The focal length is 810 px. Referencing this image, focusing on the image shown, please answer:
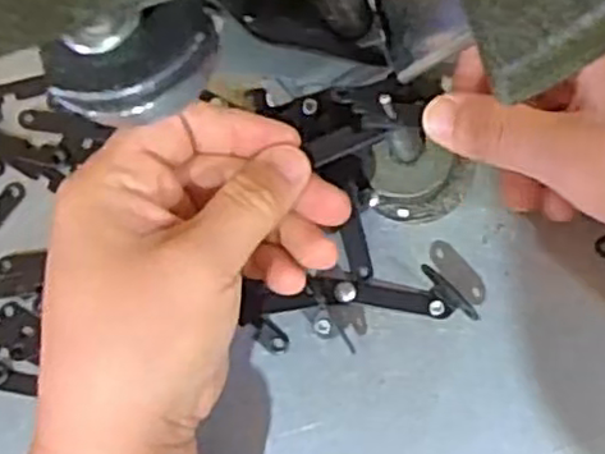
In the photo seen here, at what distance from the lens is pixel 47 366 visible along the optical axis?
0.27m

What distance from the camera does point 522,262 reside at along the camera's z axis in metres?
0.31

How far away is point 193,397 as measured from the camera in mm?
274

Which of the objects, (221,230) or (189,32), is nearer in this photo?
(189,32)

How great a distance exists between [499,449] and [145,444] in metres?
0.13

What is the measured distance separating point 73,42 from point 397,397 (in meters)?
0.22

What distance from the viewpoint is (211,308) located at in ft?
0.83

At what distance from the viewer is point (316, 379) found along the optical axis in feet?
1.06

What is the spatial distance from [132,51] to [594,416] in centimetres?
23.5

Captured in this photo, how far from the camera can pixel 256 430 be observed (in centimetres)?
32.9

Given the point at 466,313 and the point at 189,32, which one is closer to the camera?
the point at 189,32

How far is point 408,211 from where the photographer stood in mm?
327

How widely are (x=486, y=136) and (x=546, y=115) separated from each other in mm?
20

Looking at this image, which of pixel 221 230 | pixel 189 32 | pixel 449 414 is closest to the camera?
pixel 189 32

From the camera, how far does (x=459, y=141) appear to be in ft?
0.85

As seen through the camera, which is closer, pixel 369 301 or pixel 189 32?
pixel 189 32

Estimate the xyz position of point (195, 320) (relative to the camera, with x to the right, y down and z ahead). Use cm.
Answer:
(-3.1, 2.8, 25.0)

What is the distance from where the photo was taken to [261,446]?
1.072 ft

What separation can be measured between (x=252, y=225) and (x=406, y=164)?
0.08 meters

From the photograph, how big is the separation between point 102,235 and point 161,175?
0.104ft

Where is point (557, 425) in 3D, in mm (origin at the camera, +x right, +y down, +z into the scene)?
(98, 77, 298)

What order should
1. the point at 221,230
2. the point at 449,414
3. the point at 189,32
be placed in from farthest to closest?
the point at 449,414 > the point at 221,230 > the point at 189,32

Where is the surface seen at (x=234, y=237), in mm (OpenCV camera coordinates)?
(-20, 3, 259)
